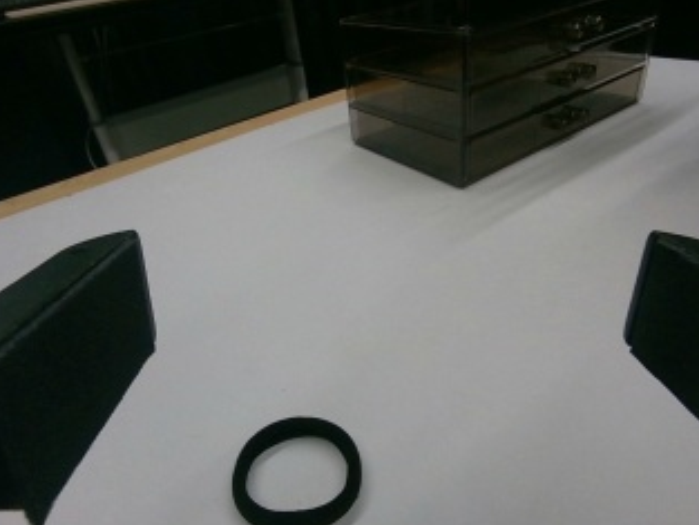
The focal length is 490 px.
**Question:** Tell me the distance from the viewpoint to the spot at pixel [347, 360]. A rough figure will do.
**Answer:** roughly 22 cm

**Question:** Give an estimate of the distance between the spot at pixel [322, 25] and the spot at pixel [130, 177]. A rough figure will do.
**Answer:** roughly 164 cm

**Question:** Work out how far the spot at pixel [492, 387] is from the camera's viewpoint. A rough figure will do.
**Answer:** roughly 20 cm

